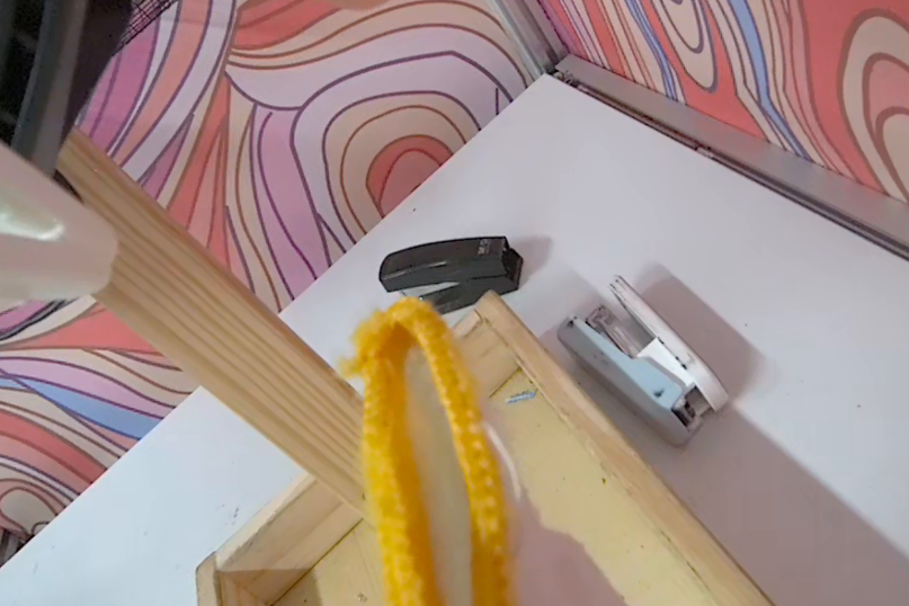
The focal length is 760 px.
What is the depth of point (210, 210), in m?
0.741
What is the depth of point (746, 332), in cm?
40.9
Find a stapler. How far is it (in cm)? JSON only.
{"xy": [627, 346], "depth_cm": 42.0}
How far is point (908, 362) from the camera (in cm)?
34.8
